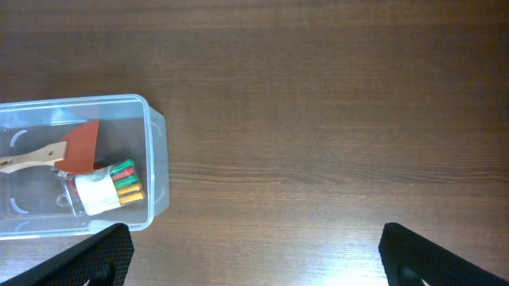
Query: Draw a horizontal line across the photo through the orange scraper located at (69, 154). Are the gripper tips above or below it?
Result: Below.
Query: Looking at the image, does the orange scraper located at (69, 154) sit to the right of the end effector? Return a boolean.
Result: False
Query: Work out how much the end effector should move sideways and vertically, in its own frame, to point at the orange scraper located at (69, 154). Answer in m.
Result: Left by 0.303 m; down by 0.122 m.
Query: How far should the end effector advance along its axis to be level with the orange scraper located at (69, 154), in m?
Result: 0.301 m.
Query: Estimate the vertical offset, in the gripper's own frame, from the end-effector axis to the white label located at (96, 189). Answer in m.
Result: Down by 0.160 m.
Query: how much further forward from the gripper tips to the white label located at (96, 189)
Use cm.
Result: 25.7 cm.
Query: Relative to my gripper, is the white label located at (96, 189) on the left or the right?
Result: Left.
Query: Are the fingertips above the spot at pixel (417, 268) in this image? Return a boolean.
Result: True.
